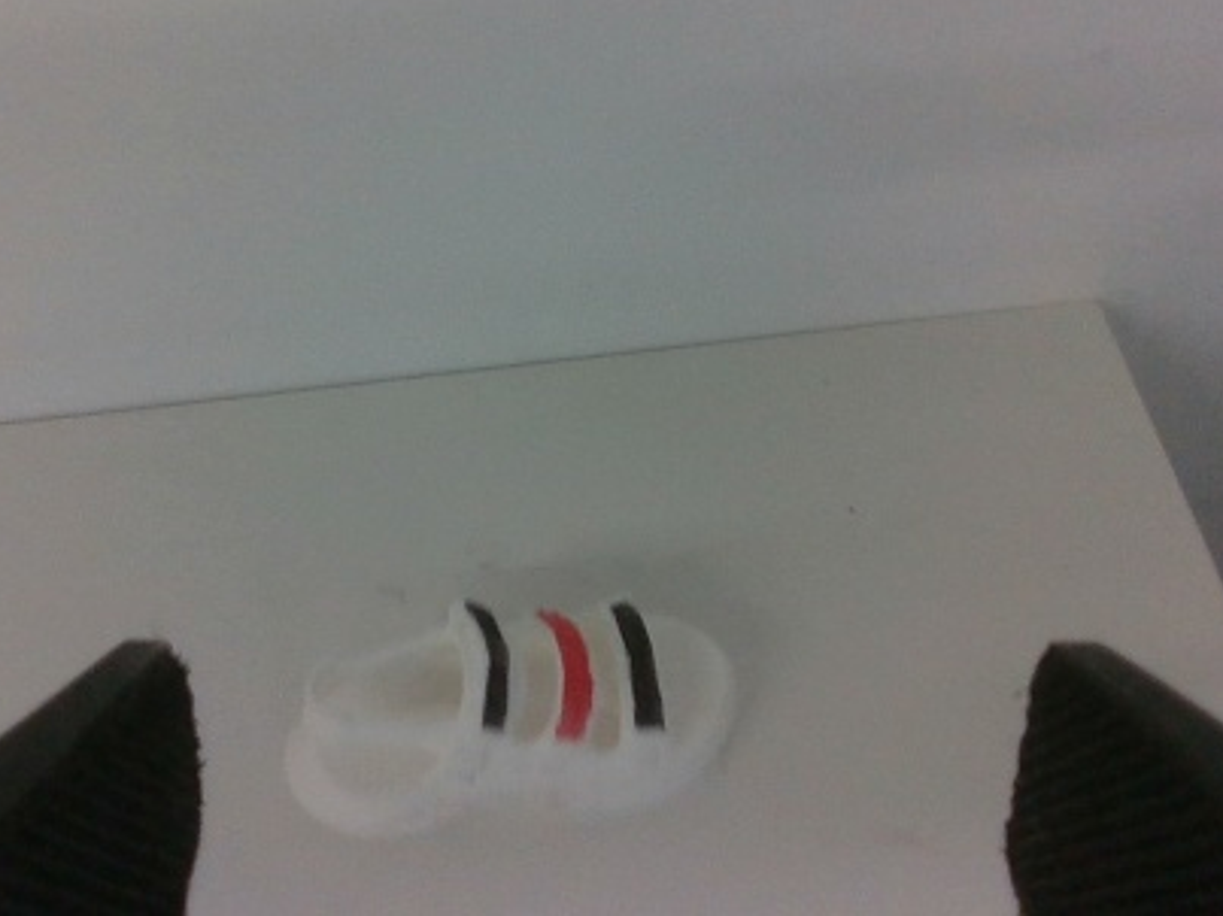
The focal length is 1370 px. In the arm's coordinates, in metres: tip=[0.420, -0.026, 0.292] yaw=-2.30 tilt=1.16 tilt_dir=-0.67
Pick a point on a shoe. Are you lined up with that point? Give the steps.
Shoe: at (520, 708)
Spot straight below the gripper: below the image
Error right in the image: about -0.044 m
Error up in the image: about 0.153 m
Image right, in the arm's axes = (cos(yaw), sin(yaw)) = (cos(-2.30), sin(-2.30)) = (-0.666, -0.746)
Image up, in the arm's axes = (-sin(yaw), cos(yaw)) = (0.746, -0.666)
Move = error right * image right + error up * image up = -0.044 * (-0.666, -0.746) + 0.153 * (0.746, -0.666) = (0.143, -0.069) m
Goal = tip + move = (0.420, -0.026) + (0.143, -0.069) = (0.563, -0.095) m
Distance to move = sqrt(0.143^2 + (-0.069)^2) = 0.159 m
Lined up (within 0.02 m)? 0.159 >= 0.02, so no
